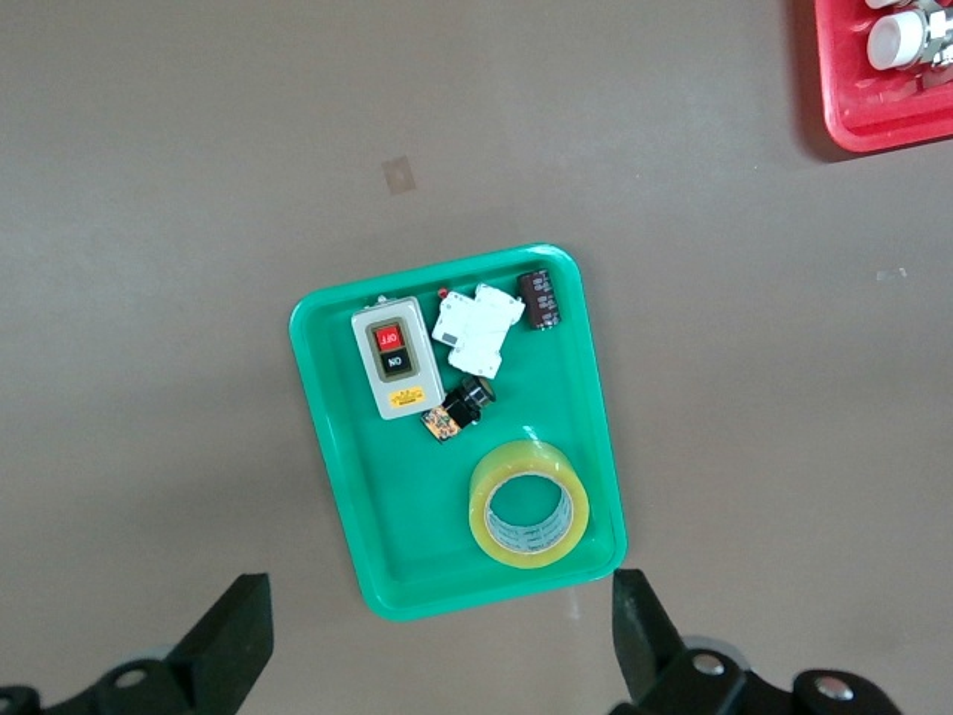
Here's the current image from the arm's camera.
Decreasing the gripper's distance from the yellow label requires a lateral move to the left.
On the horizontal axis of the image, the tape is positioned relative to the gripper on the right.
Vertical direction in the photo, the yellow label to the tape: down.
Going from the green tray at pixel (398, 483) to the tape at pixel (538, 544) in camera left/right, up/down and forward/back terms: 13.6 centimeters to the right, 5.5 centimeters down and 1.8 centimeters back.
